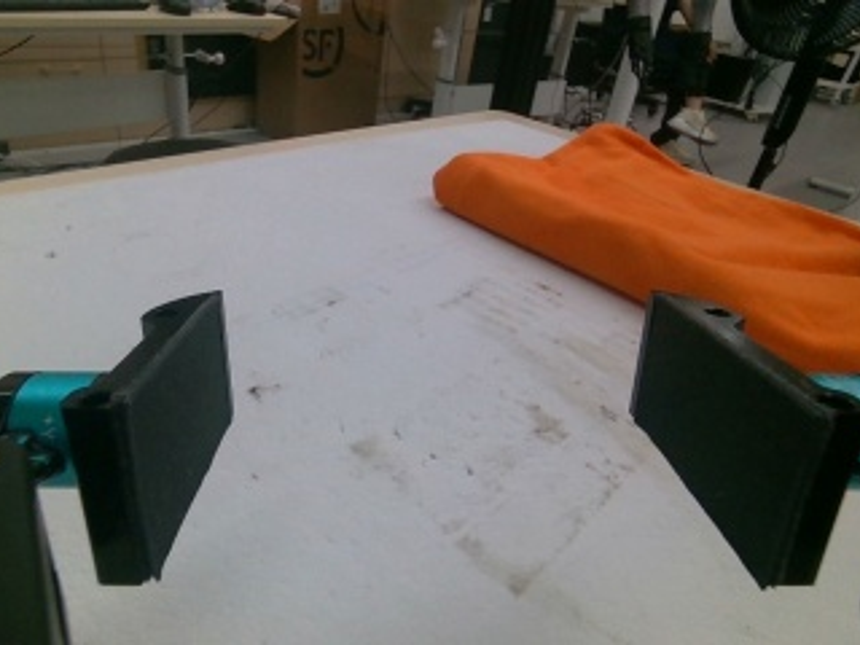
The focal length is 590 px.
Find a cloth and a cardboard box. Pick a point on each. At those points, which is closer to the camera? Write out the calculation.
Cloth: at (823, 318), depth ~ 30.1 cm
Cardboard box: at (321, 63), depth ~ 255.5 cm
Depths: 30.1 < 255.5
Answer: cloth
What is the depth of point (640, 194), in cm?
43.9
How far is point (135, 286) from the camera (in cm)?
28.8
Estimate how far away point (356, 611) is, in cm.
16.1
